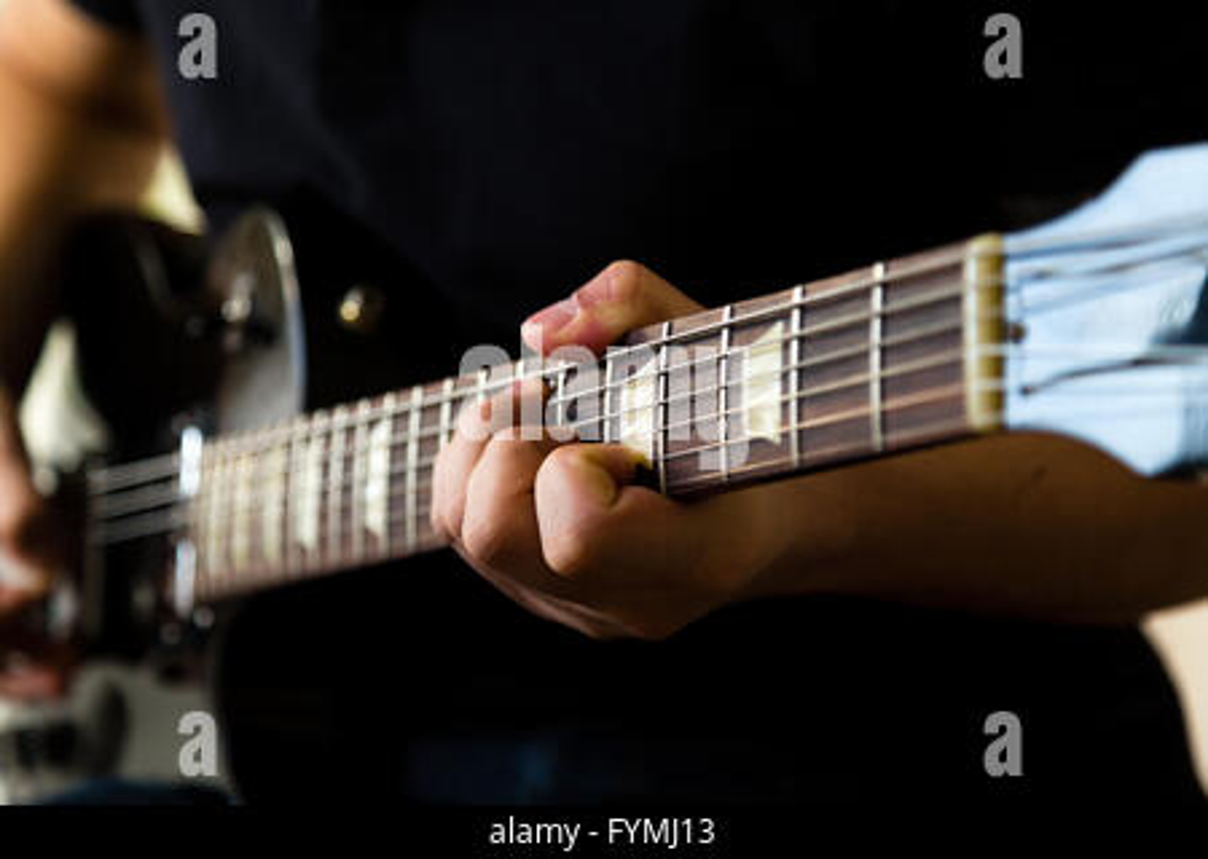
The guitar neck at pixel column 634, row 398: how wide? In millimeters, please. Around 42 millimeters.
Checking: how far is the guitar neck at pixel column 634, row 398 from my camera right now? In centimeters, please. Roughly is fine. Around 61 centimeters.
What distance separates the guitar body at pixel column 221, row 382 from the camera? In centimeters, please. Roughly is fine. Around 82 centimeters.
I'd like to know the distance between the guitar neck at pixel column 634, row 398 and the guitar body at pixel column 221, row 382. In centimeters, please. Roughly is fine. Around 27 centimeters.
